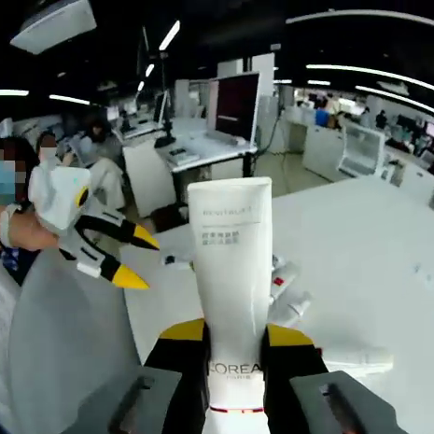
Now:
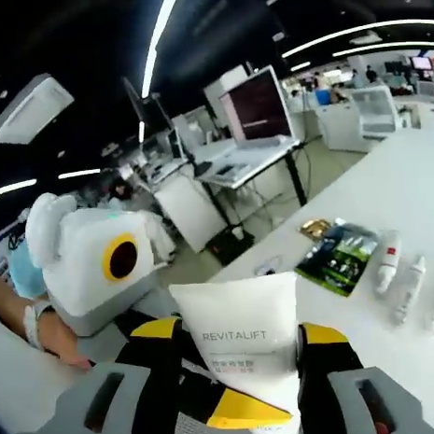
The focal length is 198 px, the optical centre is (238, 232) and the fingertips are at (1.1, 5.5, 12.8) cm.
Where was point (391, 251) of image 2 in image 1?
[278, 281]
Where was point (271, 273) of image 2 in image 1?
[171, 259]
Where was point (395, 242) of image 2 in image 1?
[287, 274]
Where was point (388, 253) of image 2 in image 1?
[274, 282]
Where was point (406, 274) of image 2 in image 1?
[279, 308]
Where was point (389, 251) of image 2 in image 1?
[276, 281]
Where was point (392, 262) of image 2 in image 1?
[273, 292]
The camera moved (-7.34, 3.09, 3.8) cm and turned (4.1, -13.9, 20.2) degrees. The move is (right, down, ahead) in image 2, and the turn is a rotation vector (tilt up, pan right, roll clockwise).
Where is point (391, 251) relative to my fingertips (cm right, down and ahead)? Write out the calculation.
Same point in image 1: (278, 281)
Lens distortion: too large to triangulate
Depth ≈ 23.4 cm
Right of the camera ≈ 23.1 cm
Down from the camera ≈ 2.8 cm
Offset = (right, down, depth) - fingertips = (23.1, 2.8, 23.4) - (1.1, 5.5, 12.8) = (22.0, -2.7, 10.6) cm
Would the fingertips close on that exact spot? no
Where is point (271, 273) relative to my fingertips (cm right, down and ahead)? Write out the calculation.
Same point in image 1: (171, 259)
Lens distortion: too large to triangulate
Depth ≈ 35.6 cm
Right of the camera = (x - centre x) * depth / focal length = (271 - 238) * 35.6 / 198 = 5.9 cm
Down from the camera = (y - centre y) * depth / focal length = (273 - 232) * 35.6 / 198 = 7.4 cm
Offset = (right, down, depth) - fingertips = (5.9, 7.4, 35.6) - (1.1, 5.5, 12.8) = (4.8, 1.9, 22.8) cm
Would the fingertips close on that exact spot? no
